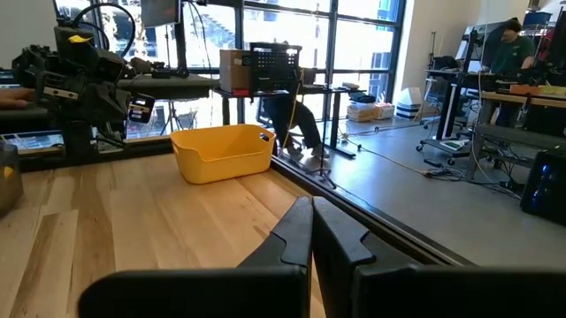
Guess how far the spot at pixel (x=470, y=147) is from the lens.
The depth is 128.3 inches.

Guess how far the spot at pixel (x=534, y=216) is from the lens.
The depth is 86.8 inches.

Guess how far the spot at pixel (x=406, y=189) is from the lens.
The depth is 102.9 inches.

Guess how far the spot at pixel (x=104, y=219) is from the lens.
The depth is 16.9 inches.

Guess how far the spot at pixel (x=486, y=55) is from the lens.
The depth is 113.4 inches.

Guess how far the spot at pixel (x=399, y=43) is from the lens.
The depth is 192.2 inches.

